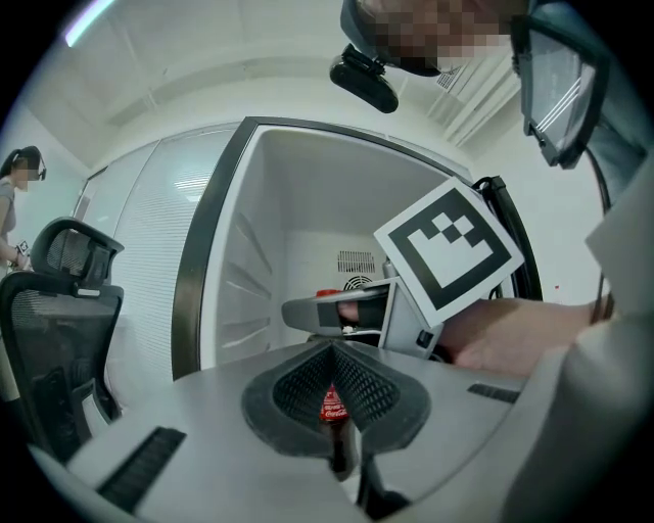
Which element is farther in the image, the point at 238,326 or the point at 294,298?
the point at 294,298

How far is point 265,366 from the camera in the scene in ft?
0.21

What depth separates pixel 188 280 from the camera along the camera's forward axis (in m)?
0.07

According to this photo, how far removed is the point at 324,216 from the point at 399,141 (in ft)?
4.70

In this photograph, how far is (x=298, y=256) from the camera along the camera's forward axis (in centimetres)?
31.0

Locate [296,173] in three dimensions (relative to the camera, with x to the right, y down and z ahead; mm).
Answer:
(-44, -119, 184)

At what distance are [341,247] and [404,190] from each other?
172mm

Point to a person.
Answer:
(6,209)

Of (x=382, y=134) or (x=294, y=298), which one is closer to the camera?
(x=294, y=298)

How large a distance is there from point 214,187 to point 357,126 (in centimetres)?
151.5

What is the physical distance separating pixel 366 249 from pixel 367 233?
0.126 feet

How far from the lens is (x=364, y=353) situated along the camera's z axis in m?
0.08

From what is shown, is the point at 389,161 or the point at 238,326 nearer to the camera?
the point at 238,326

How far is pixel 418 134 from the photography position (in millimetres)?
1180

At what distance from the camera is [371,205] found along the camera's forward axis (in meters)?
0.26

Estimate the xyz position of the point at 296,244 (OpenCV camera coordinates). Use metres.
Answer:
(-0.069, -0.038, 0.315)

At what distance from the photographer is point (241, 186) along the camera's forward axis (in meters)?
0.10

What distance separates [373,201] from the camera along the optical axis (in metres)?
0.25
